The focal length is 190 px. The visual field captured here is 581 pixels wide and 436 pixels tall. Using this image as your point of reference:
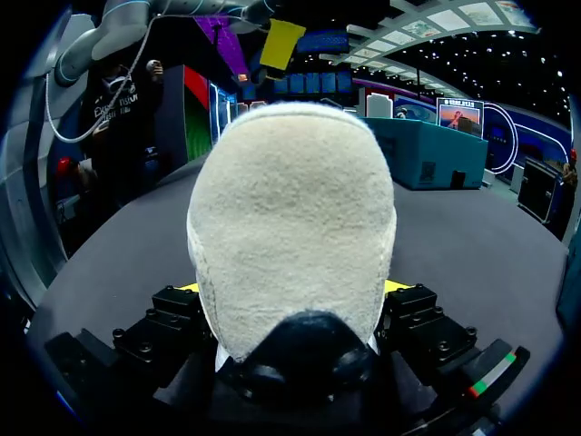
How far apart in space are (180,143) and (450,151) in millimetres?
5113

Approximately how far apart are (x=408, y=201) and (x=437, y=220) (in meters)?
0.070

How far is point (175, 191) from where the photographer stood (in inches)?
14.22

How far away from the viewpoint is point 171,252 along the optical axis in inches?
6.96

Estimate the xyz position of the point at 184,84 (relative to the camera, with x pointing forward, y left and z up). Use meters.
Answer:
(3.451, 2.702, 3.058)

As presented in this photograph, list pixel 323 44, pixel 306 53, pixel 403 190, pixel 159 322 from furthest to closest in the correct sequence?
pixel 306 53 → pixel 323 44 → pixel 403 190 → pixel 159 322

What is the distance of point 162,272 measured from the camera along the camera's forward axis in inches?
5.88

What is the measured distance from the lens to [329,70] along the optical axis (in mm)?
5584

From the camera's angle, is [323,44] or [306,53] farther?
[306,53]

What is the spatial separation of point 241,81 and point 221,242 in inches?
287.42

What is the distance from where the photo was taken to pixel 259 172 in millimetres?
50

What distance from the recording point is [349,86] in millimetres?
5833

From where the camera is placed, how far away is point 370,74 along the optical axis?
5583mm

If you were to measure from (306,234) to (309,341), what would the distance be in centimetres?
3.2

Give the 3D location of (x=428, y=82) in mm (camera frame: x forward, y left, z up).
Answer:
(4808, -5162, 4862)

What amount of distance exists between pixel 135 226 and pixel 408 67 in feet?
26.362

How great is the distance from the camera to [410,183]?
1.105 feet

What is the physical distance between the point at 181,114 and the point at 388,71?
283.03 inches

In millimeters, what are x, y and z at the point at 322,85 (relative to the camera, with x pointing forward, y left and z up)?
(5821, -1009, 4388)

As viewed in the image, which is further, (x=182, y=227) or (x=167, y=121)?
(x=167, y=121)

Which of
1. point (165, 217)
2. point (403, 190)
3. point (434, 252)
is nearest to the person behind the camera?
point (434, 252)

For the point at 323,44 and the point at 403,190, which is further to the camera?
the point at 323,44

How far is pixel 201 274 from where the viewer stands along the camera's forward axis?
2.12 inches
